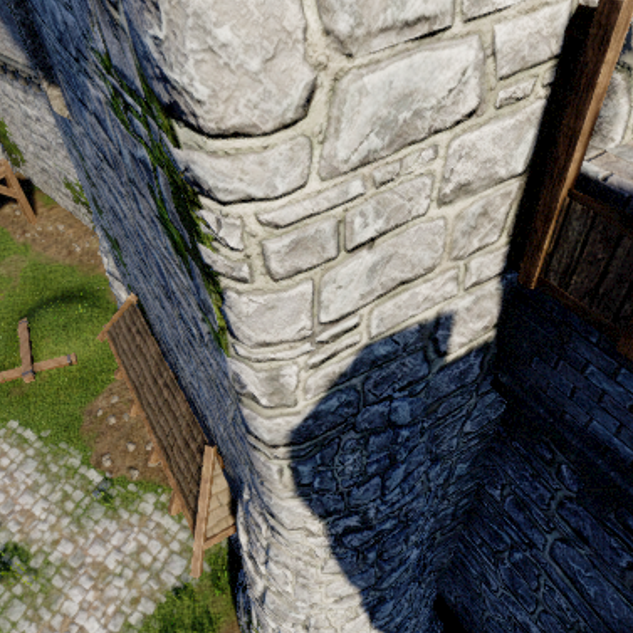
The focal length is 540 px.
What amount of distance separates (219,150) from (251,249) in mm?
693

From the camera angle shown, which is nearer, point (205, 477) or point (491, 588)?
point (205, 477)

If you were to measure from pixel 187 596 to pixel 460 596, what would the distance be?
20.0 feet

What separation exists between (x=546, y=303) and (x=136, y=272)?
613cm

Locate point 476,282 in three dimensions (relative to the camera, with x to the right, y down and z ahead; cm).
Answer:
(137, -30, 489)

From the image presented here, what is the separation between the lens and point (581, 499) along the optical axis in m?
6.36

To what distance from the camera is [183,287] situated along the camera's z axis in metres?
4.82

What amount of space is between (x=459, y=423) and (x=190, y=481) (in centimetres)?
477

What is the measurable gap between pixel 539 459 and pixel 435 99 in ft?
17.3

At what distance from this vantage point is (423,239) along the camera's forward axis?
408cm

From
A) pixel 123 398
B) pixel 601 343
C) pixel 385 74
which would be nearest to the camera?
pixel 385 74

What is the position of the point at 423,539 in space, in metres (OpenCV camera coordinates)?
(1.58, 3.39, 8.44)

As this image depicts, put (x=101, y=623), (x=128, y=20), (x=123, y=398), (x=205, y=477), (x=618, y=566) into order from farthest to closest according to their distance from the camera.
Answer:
(x=123, y=398) → (x=101, y=623) → (x=205, y=477) → (x=618, y=566) → (x=128, y=20)

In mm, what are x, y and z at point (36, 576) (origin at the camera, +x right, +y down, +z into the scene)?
(-6983, 6456, 12726)

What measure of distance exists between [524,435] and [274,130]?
17.8ft

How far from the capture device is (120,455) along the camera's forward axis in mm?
14994

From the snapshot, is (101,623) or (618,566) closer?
(618,566)

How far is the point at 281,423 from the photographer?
4.72m

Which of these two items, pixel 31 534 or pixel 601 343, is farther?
pixel 31 534

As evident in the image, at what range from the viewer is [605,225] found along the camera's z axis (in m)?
3.94

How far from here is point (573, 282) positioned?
14.4 feet

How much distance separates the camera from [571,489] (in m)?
6.77

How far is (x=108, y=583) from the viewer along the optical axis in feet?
41.4
